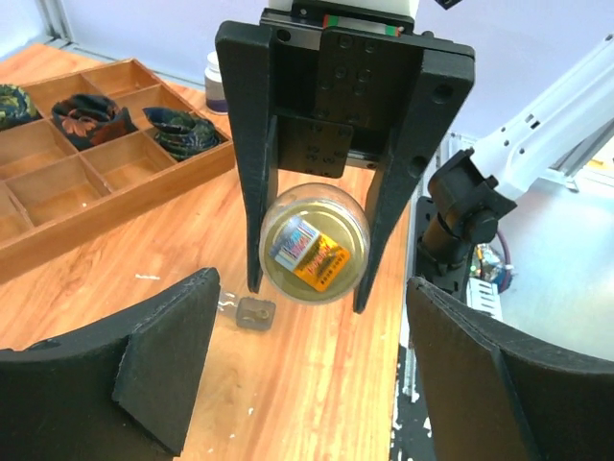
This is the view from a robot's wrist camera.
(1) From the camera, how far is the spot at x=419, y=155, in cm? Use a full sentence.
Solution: Measured from the camera, the spot at x=419, y=155 is 16.2 centimeters away.
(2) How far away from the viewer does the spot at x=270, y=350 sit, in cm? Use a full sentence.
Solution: Relative to the camera, the spot at x=270, y=350 sits at a depth of 39.4 centimeters.
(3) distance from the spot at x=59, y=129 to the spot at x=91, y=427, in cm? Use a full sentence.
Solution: The spot at x=59, y=129 and the spot at x=91, y=427 sit about 51.6 centimeters from each other.
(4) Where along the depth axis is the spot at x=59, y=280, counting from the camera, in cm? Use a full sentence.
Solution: Relative to the camera, the spot at x=59, y=280 sits at a depth of 39.8 centimeters.
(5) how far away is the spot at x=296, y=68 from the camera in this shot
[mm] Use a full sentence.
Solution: Seen from the camera, the spot at x=296, y=68 lies at a depth of 165 millimeters.
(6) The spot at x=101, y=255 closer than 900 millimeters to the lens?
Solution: Yes
